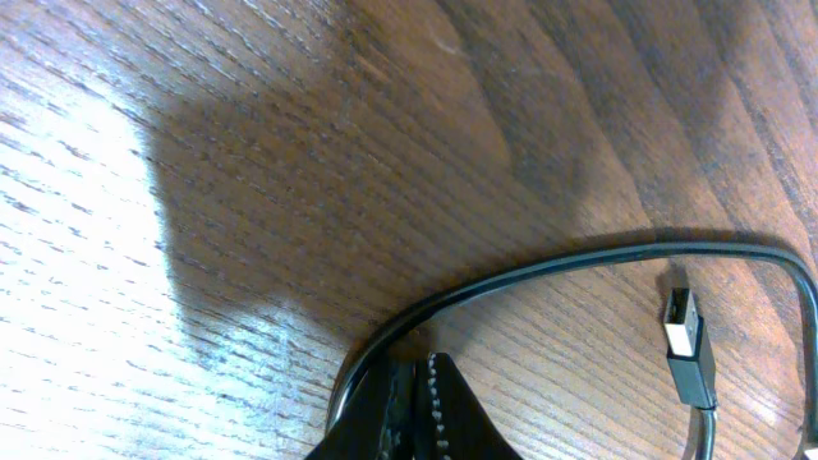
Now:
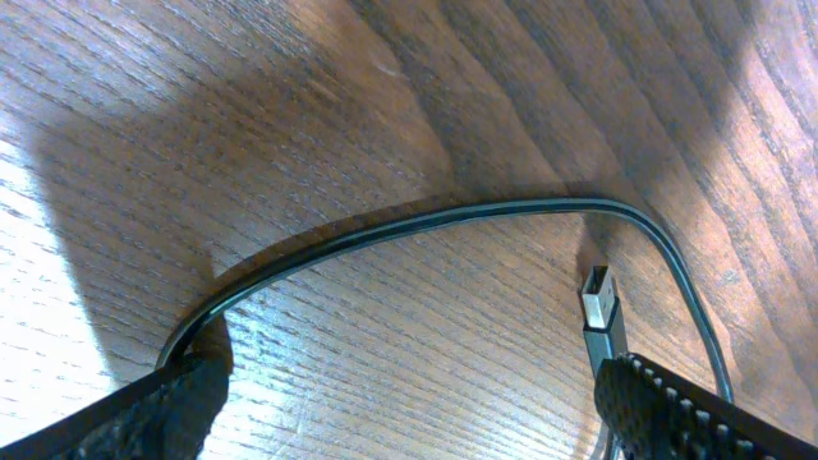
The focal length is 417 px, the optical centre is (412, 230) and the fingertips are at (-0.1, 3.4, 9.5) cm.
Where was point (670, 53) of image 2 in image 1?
[768, 30]
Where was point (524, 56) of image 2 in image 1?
[603, 34]
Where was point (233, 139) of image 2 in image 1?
[267, 126]
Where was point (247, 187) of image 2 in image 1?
[283, 181]
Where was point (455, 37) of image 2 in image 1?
[526, 9]
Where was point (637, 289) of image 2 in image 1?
[703, 300]
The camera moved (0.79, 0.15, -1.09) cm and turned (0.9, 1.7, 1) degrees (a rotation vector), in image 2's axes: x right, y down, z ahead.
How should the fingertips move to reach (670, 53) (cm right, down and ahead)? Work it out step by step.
Match in image 1: (768, 30)
Lens distortion: small
Corrected for the turn = (768, 30) rotated by (-0.9, -1.7, -1) degrees = (741, 37)
Parallax in x = 741 - 670 = 71 px
Pixels from centre = 741 - 412 = 329 px
Depth = (focal length * move right - pixels from centre * move ahead) / parallax = (417 * 0.79 - 329 * (-1.09)) / 71 = (329.43 - (-358.61)) / 71 = 688.04 / 71 = 9.7 cm
Right of the camera = (x - centre x) * depth / focal length = (670 - 412) * 9.7 / 417 = 6.0 cm
Down from the camera = (y - centre y) * depth / focal length = (53 - 230) * 9.7 / 417 = -4.1 cm
Offset = (right, down, depth) - fingertips = (6.0, -4.1, 9.7) - (-0.1, 3.4, 9.5) = (6.1, -7.5, 0.2) cm
Between the fingers? no
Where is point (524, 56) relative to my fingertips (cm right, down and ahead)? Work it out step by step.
Match in image 1: (603, 34)
Lens distortion: small
Corrected for the turn = (603, 34) rotated by (-0.9, -1.7, -1) degrees = (584, 41)
Parallax in x = 584 - 524 = 60 px
Pixels from centre = 584 - 412 = 172 px
Depth = (focal length * move right - pixels from centre * move ahead) / parallax = (417 * 0.79 - 172 * (-1.09)) / 60 = (329.43 - (-187.48)) / 60 = 516.91 / 60 = 8.6 cm
Right of the camera = (x - centre x) * depth / focal length = (524 - 412) * 8.6 / 417 = 2.3 cm
Down from the camera = (y - centre y) * depth / focal length = (56 - 230) * 8.6 / 417 = -3.6 cm
Offset = (right, down, depth) - fingertips = (2.3, -3.6, 8.6) - (-0.1, 3.4, 9.5) = (2.4, -7.0, -0.9) cm
Between the fingers? no
